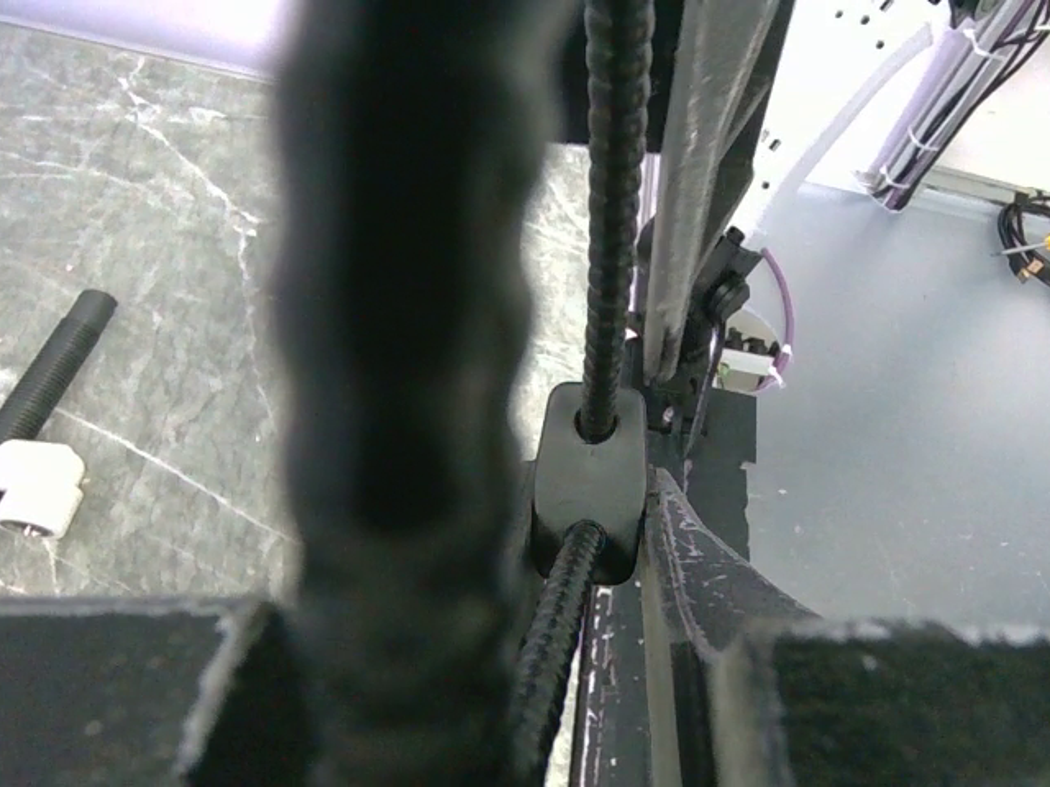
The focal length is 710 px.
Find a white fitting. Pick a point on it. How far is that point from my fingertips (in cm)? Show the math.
Where the fingertips would meet: at (597, 481), depth ≈ 14.9 cm
White fitting: at (33, 487), depth ≈ 43.2 cm
Forward = object depth - fingertip depth = 43.2 - 14.9 = 28.3 cm
Right of the fingertips ≈ -36.0 cm
Down from the fingertips ≈ 3.8 cm
Total distance = √(forward² + right² + down²) = √(28.3² + (-36.0)² + 3.8²) = 45.9 cm
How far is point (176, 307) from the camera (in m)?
0.554
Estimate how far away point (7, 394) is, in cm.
49.1
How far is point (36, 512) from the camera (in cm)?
42.5
